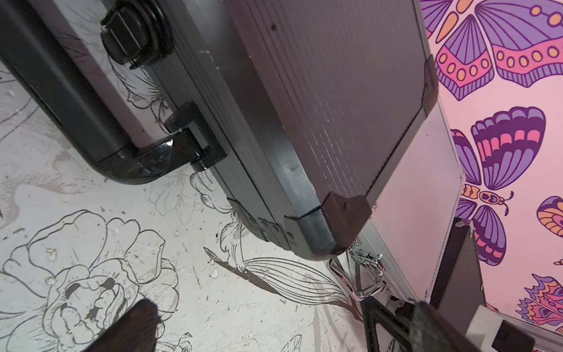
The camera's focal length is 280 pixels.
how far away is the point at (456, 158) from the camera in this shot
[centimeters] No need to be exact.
About 41 cm.

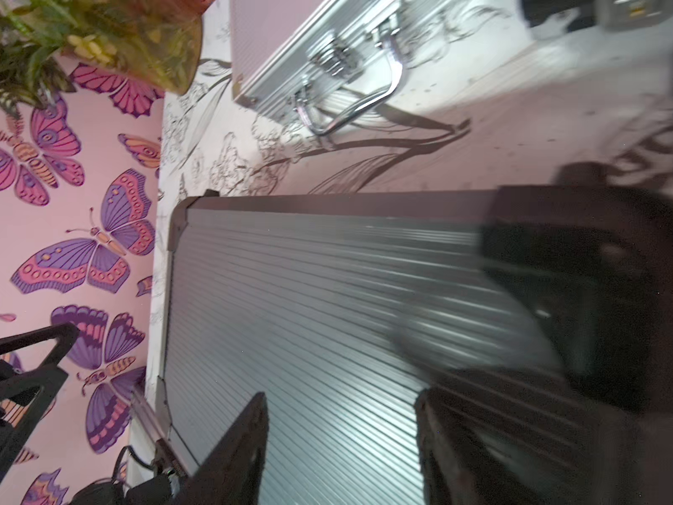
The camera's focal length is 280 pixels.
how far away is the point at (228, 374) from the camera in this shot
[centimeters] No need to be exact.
About 19 cm.

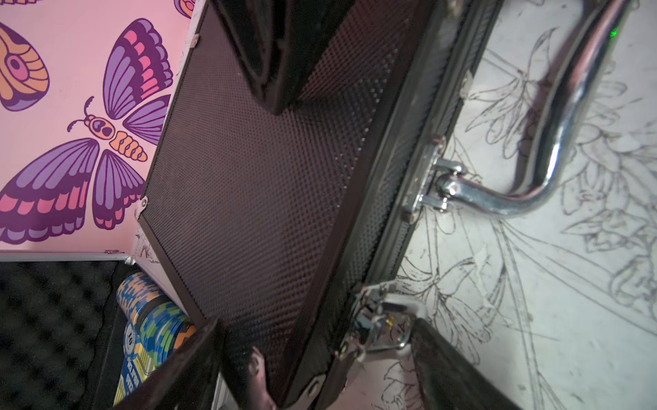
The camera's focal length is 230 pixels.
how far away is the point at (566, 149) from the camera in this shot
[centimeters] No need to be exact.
About 9 cm.

